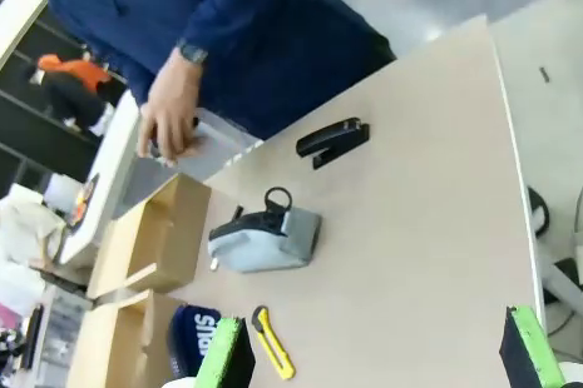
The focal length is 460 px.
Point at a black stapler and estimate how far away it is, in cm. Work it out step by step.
Position in the image: (336, 140)
Edges: (327, 127), (342, 154)
Span in pixels = √((342 − 327)² + (154 − 127)²) = 31 px
Actual span ≈ 5.0 cm
Depth = focal length × actual span / span in pixels = 460 × 5.0 / 31 = 74.2 cm
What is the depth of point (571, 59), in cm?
160.5
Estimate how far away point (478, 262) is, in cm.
47.7
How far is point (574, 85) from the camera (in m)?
1.550
